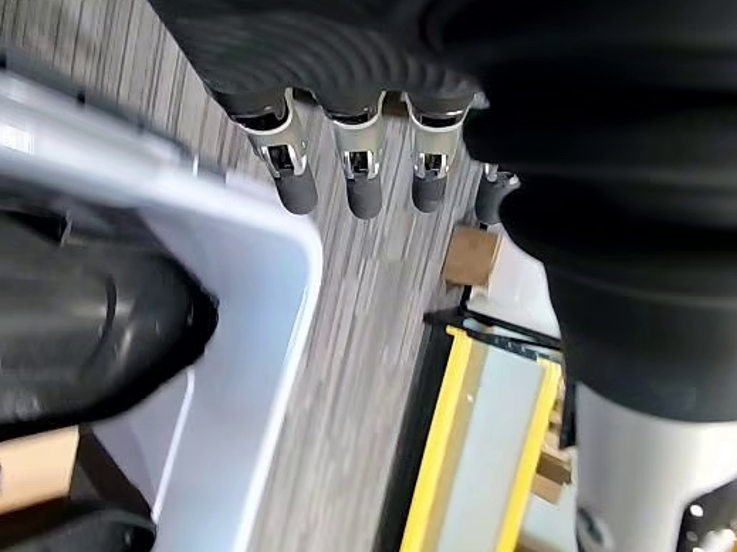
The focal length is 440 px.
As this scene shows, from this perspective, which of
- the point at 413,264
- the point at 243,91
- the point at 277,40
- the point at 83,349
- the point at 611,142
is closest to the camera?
the point at 611,142

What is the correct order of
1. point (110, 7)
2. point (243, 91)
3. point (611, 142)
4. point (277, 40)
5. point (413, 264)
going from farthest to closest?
1. point (413, 264)
2. point (110, 7)
3. point (243, 91)
4. point (277, 40)
5. point (611, 142)

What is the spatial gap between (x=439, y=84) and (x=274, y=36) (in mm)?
35

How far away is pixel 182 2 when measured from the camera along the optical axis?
77 millimetres

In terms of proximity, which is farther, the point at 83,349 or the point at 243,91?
the point at 83,349

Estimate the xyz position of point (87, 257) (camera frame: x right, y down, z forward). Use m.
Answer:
(-0.181, -0.011, 0.297)

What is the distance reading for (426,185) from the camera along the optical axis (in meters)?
0.177

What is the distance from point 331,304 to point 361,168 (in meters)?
0.848

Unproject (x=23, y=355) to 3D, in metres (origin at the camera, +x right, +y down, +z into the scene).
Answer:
(-0.213, 0.050, 0.282)

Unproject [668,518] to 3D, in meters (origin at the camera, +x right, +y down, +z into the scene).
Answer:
(0.042, 0.034, 0.059)

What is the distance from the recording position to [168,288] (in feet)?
1.115

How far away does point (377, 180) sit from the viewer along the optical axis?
182mm

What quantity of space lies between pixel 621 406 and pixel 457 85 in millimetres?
75

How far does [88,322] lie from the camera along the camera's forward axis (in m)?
0.309

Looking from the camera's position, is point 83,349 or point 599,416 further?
point 83,349

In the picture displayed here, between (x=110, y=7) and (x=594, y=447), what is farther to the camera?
(x=110, y=7)

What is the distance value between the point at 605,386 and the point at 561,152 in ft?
0.107

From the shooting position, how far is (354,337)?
111.6 cm

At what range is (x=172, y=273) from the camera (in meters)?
0.338

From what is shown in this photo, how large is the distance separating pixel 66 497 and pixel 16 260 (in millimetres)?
172

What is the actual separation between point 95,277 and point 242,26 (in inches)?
10.96

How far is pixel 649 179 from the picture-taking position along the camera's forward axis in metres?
0.048

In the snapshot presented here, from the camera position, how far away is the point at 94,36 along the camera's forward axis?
23.83 inches
